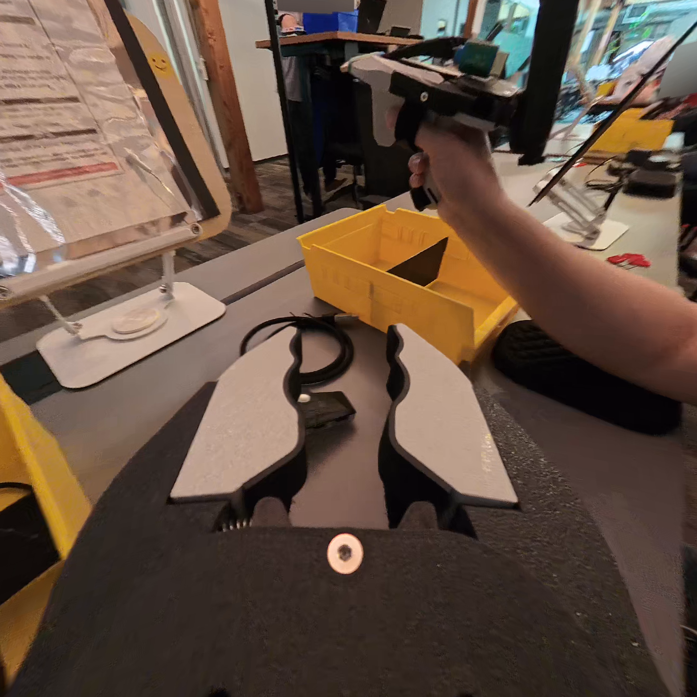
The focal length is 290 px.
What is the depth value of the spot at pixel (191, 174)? Around 37.3 centimeters
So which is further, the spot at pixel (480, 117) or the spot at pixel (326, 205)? The spot at pixel (326, 205)
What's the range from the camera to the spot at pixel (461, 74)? Around 24.6 centimeters
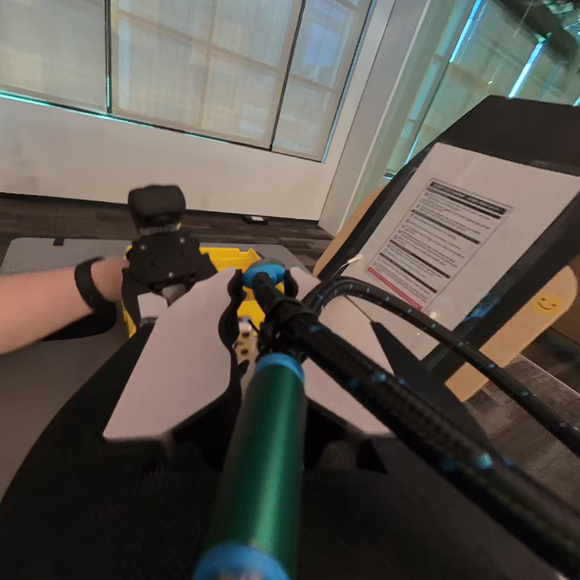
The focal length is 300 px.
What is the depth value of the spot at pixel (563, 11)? Around 316.7 centimeters
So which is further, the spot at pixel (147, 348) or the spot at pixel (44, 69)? The spot at pixel (44, 69)
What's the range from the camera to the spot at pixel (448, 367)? Around 41.3 centimeters
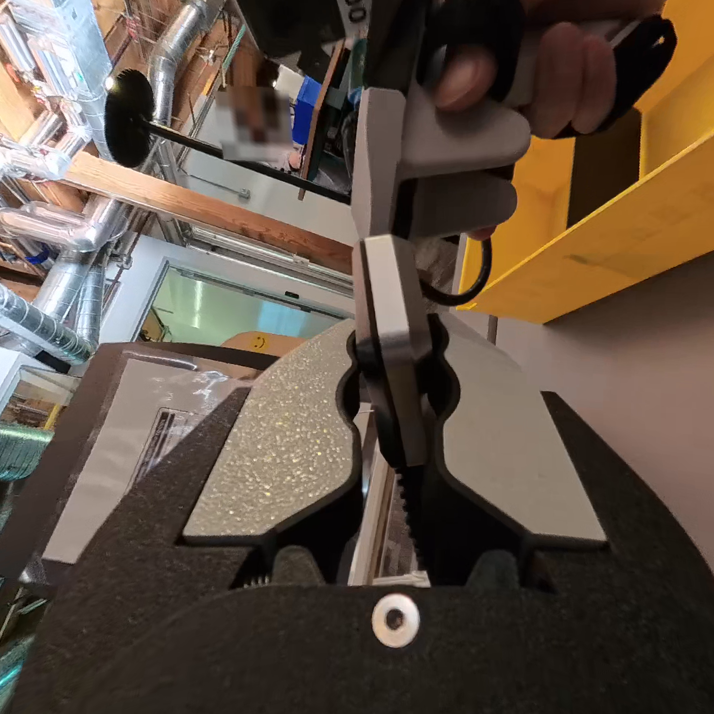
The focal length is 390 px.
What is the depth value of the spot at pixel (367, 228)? Around 13.4 centimeters
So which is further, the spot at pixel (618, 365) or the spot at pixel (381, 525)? The spot at pixel (381, 525)
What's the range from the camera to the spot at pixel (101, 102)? Around 289.0 centimeters
